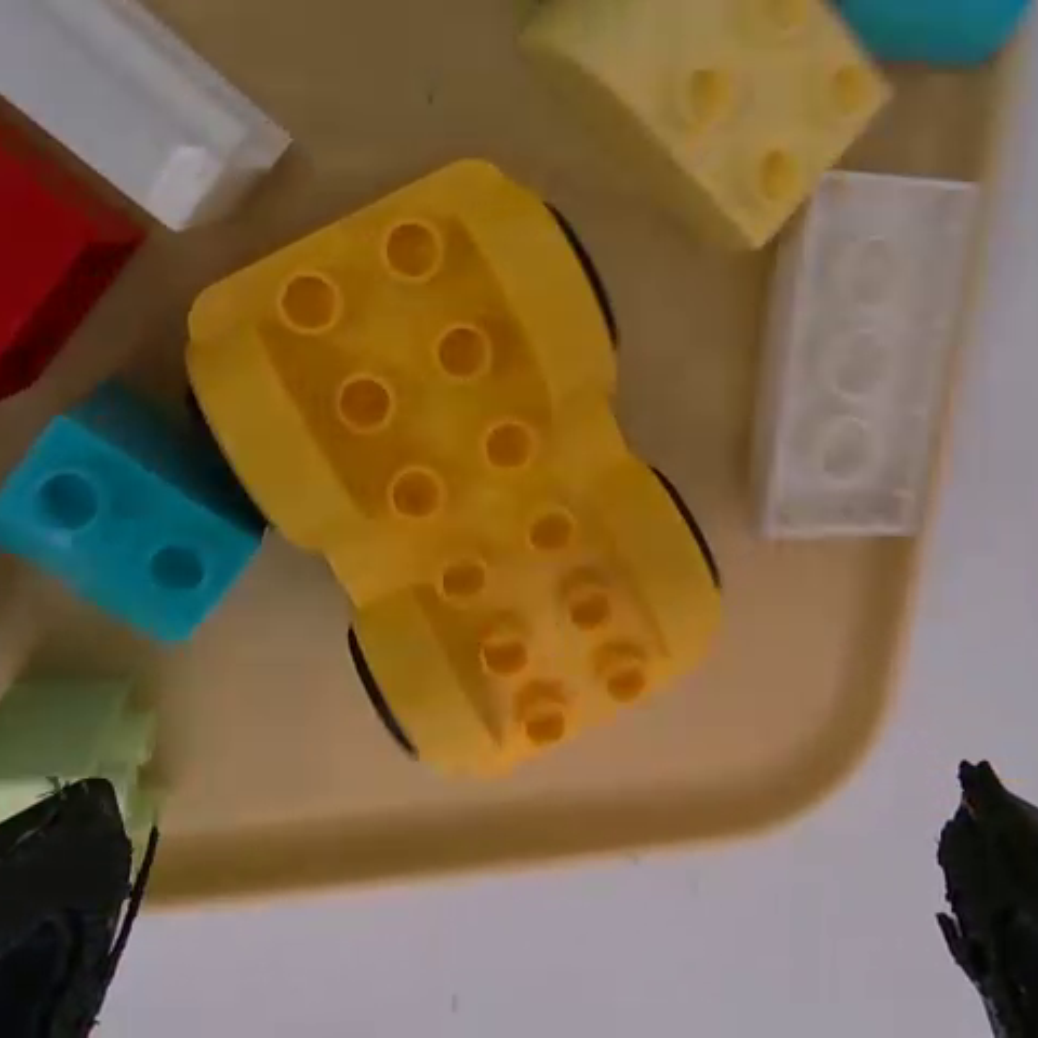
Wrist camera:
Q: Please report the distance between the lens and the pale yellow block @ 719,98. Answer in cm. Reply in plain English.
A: About 12.4 cm.
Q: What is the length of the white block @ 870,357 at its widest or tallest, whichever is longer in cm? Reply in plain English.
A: Somewhere around 6.5 cm.
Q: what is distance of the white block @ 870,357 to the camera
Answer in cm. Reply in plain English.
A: Around 15.4 cm.
